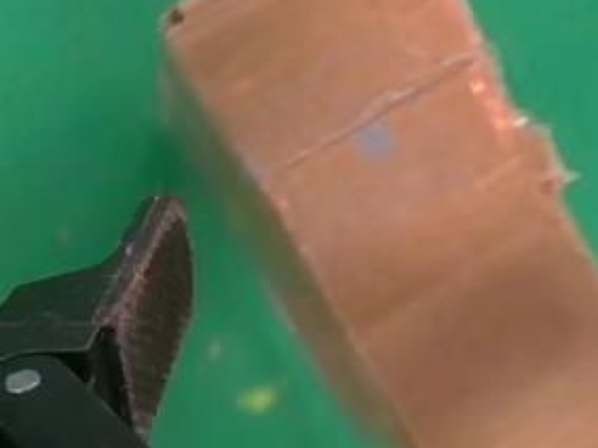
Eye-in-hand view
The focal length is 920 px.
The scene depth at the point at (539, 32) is 0.442 meters.
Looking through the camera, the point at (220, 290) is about 0.432 meters away.
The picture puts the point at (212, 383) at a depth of 0.437 meters.
